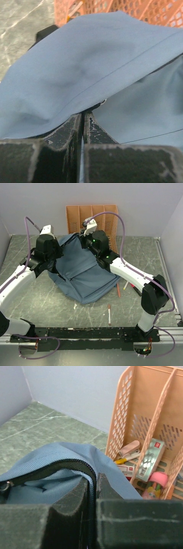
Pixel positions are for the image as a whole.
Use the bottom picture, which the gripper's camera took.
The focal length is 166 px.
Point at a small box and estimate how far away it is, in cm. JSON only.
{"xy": [148, 459], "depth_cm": 42.7}
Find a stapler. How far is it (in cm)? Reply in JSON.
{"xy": [129, 448], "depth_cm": 49.4}
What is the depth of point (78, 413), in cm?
61.9
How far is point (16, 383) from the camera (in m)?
0.633
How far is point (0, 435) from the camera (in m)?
0.589
